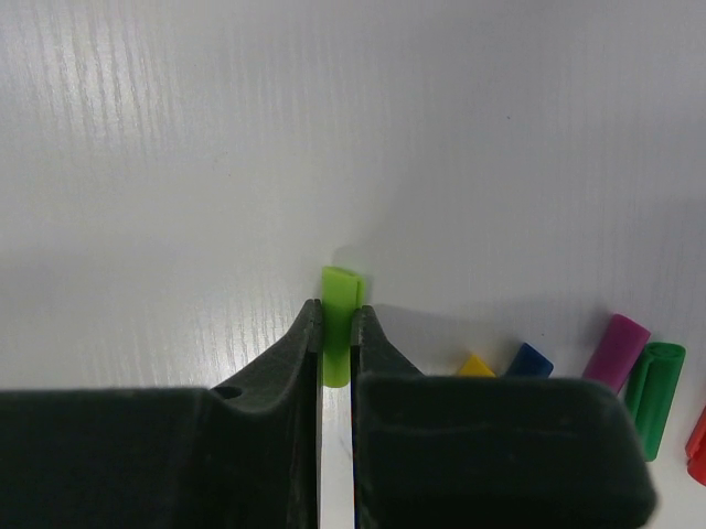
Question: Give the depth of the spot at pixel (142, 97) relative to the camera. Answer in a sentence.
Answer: It's about 5.5 in away.

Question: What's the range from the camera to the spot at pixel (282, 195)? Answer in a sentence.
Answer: The spot at pixel (282, 195) sits about 5.7 in away.

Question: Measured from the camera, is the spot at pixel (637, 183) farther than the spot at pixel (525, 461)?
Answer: Yes

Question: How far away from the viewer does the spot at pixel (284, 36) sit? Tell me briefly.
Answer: Around 5.3 in.

